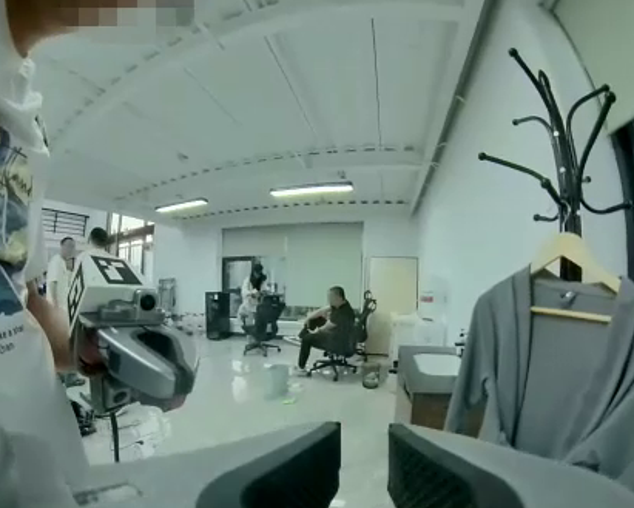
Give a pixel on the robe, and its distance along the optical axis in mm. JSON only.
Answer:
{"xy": [573, 374], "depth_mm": 208}

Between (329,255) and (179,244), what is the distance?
3.469 meters

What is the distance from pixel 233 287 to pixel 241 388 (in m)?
2.735

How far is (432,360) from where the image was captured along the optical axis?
44.05 inches

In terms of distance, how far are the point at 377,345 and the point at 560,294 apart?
139.71 inches

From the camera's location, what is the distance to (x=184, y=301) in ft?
16.187

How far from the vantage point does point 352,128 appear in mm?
2479

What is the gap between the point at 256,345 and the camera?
3734 mm

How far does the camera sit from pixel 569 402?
194 mm

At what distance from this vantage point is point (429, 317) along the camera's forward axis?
1947mm

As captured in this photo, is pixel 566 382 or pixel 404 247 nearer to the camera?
pixel 566 382

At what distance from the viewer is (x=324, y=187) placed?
3248mm

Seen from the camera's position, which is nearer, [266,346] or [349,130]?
[349,130]

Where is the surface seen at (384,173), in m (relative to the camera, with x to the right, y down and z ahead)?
(0.951, -1.204, 3.344)

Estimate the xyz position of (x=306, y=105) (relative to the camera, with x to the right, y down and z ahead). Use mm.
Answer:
(-143, -1421, 2180)

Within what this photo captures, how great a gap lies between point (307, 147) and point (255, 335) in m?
2.864

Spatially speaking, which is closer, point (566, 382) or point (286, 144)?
point (566, 382)

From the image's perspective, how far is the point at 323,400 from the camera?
203.9 cm
